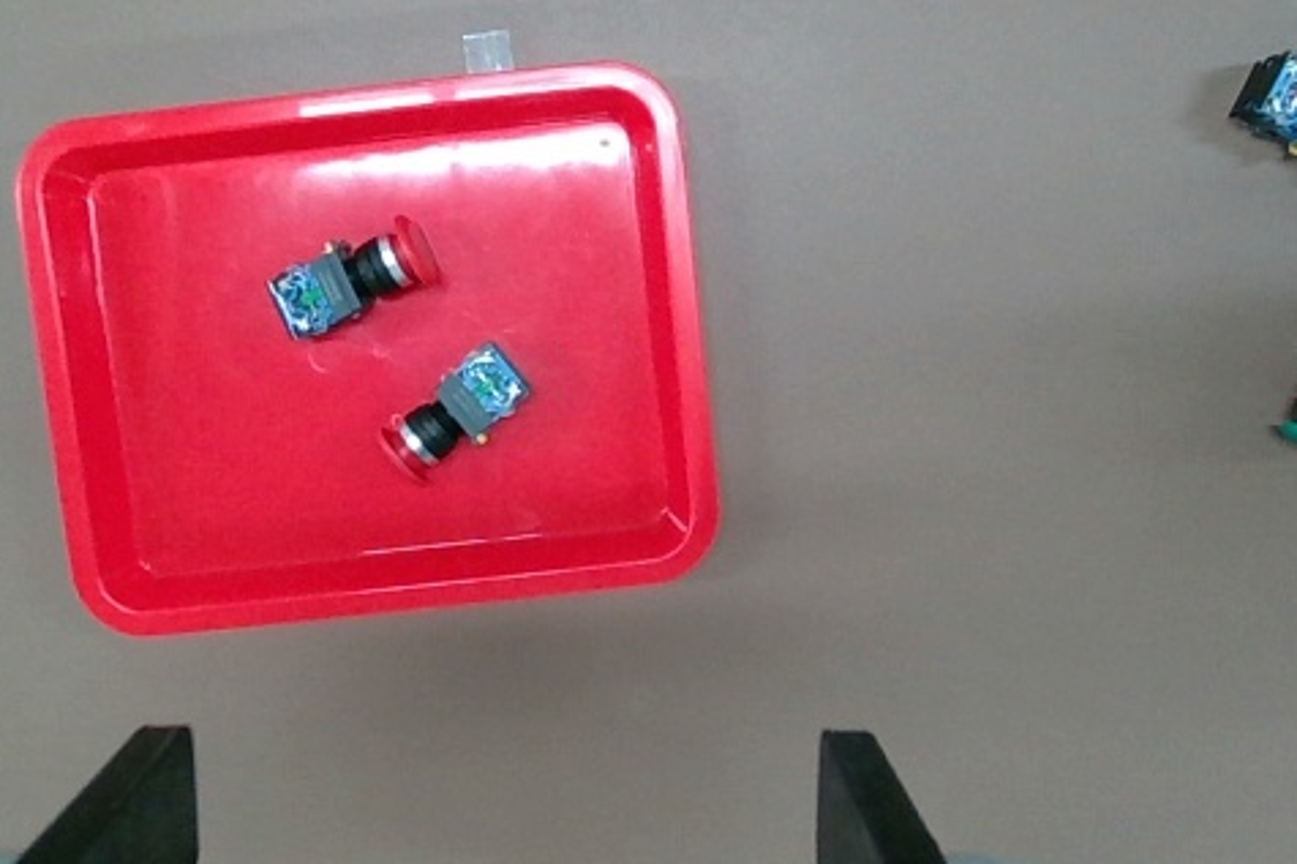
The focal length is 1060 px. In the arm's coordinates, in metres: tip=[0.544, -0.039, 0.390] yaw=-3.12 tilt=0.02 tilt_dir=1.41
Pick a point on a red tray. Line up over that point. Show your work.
Red tray: pixel (232, 497)
Where the gripper would land: (562, 390)
Error right in the image: about -0.177 m
Error up in the image: about -0.054 m
Image right, in the arm's axes = (cos(yaw), sin(yaw)) = (cos(-3.12), sin(-3.12)) = (-1.000, -0.022)
Image up, in the arm's axes = (-sin(yaw), cos(yaw)) = (0.022, -1.000)
Move = error right * image right + error up * image up = -0.177 * (-1.000, -0.022) + (-0.054) * (0.022, -1.000) = (0.176, 0.058) m
New position = tip + move = (0.544, -0.039) + (0.176, 0.058) = (0.720, 0.019) m
Length of the move = sqrt(0.176^2 + 0.058^2) = 0.185 m
Lined up to begin with (within 0.02 m)? 0.185 >= 0.02, so no
